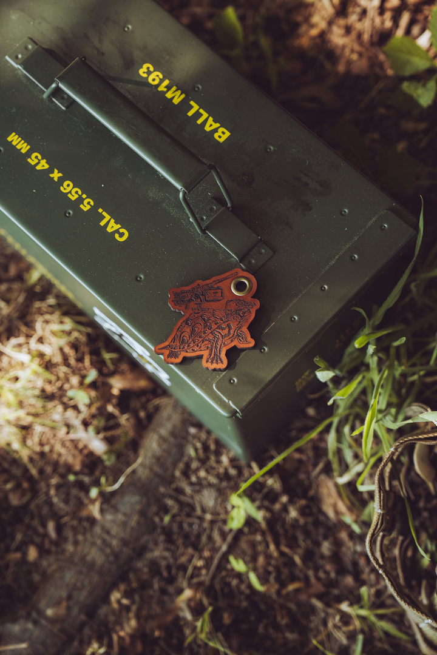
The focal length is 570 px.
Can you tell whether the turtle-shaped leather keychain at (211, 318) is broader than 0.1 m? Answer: No
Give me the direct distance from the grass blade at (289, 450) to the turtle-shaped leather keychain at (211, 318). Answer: 0.118 m
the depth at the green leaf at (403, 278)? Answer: 0.365 m
